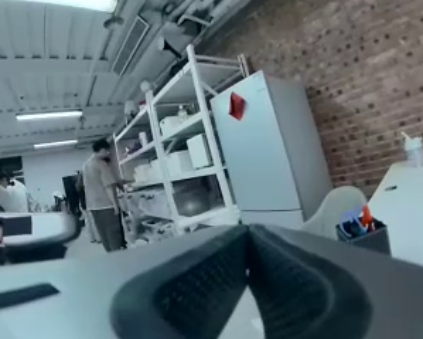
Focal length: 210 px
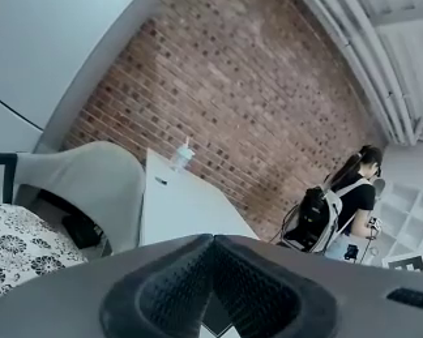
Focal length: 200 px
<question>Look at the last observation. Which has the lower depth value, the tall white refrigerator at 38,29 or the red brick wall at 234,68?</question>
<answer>the tall white refrigerator</answer>
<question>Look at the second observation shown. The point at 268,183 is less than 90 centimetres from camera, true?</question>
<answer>nope</answer>
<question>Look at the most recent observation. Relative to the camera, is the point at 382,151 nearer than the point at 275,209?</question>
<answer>nope</answer>
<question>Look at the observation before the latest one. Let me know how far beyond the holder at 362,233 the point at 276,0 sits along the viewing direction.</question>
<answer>106 centimetres</answer>
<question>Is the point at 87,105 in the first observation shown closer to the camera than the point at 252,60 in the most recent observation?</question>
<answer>nope</answer>
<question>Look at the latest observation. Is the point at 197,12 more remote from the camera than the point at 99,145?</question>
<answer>yep</answer>
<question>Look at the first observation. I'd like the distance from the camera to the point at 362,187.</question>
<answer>135 centimetres</answer>
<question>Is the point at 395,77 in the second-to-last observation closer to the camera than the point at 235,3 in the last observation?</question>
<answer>yep</answer>
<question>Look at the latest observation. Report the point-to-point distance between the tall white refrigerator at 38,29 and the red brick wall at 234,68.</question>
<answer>121 centimetres</answer>
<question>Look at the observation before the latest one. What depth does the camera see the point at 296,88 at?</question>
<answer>136 centimetres</answer>
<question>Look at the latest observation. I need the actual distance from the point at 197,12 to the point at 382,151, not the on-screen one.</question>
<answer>311 centimetres</answer>
